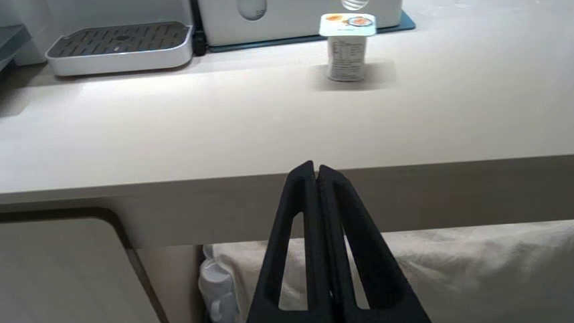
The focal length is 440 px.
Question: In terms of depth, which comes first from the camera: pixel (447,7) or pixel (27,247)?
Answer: pixel (27,247)

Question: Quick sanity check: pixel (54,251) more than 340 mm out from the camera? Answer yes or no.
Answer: Yes

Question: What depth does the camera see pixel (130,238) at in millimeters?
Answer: 467

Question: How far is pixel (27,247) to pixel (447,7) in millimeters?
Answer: 667

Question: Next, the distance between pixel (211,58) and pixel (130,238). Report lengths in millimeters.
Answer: 272

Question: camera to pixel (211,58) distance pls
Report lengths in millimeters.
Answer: 607

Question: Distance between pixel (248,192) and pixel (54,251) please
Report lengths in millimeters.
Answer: 226

